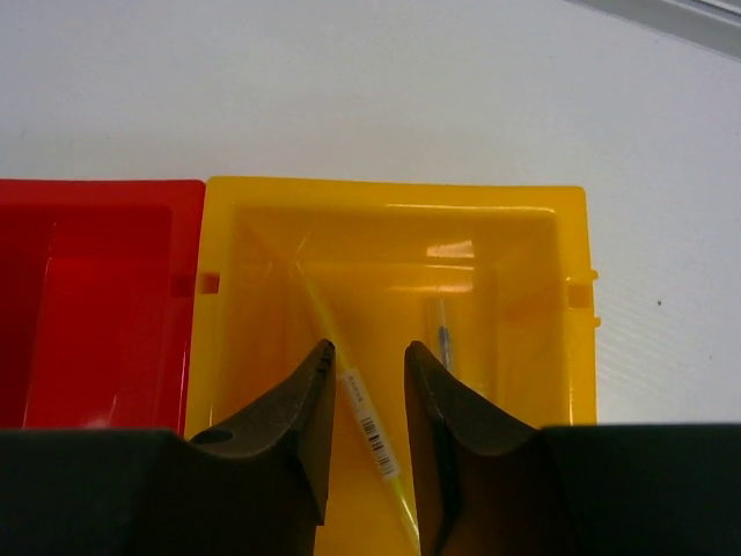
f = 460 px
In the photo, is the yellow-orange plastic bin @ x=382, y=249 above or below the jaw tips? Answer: Above.
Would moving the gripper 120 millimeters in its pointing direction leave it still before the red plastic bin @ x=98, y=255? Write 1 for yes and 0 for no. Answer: 0
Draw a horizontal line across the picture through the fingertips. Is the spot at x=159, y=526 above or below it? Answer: Below.
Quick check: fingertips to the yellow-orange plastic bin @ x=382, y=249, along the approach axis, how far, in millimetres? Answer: 47 millimeters.
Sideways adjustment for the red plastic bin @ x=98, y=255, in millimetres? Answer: Left by 123 millimeters.
